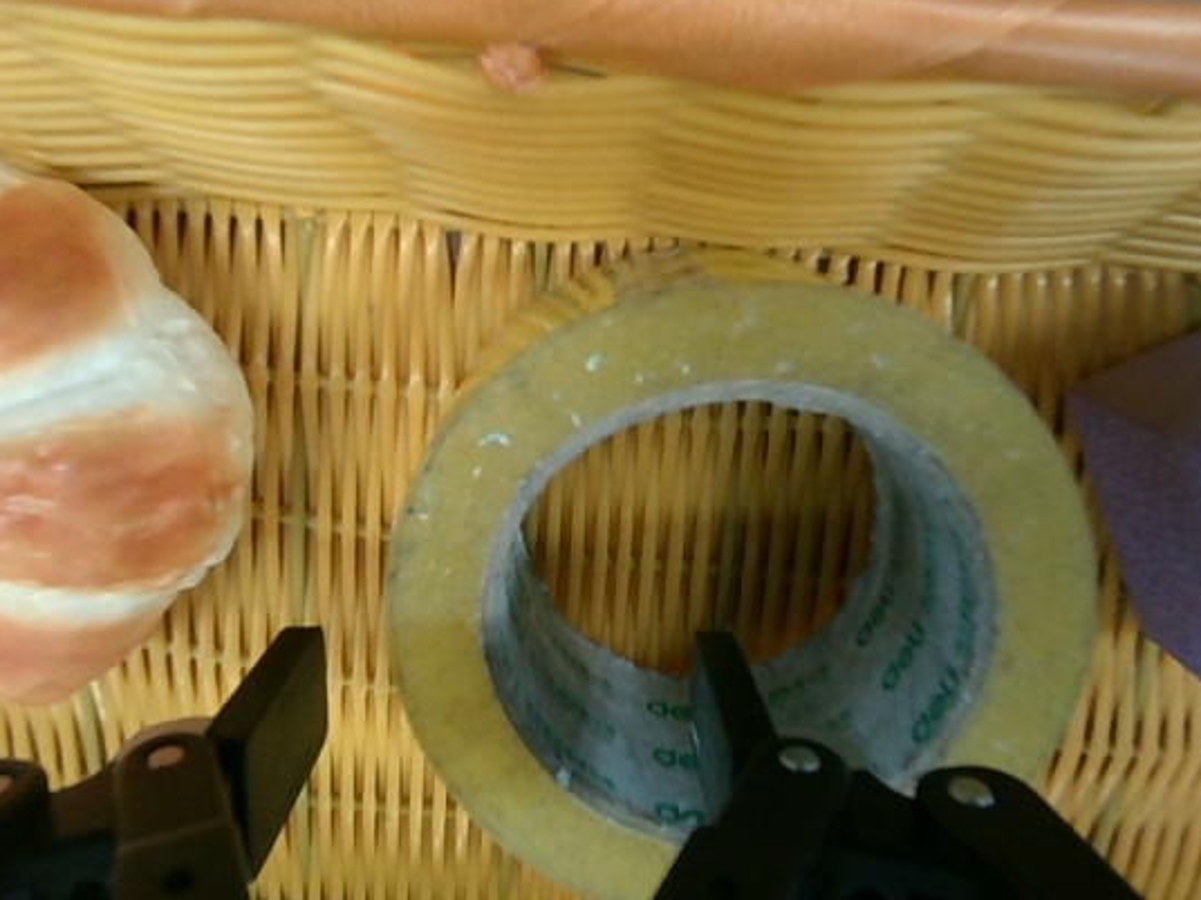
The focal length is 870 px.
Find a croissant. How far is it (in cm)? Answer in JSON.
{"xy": [36, 430], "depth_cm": 13.0}
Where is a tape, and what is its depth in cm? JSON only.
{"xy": [1013, 498], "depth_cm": 13.2}
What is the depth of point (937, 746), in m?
0.143
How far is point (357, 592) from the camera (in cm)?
18.8
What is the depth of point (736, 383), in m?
0.128
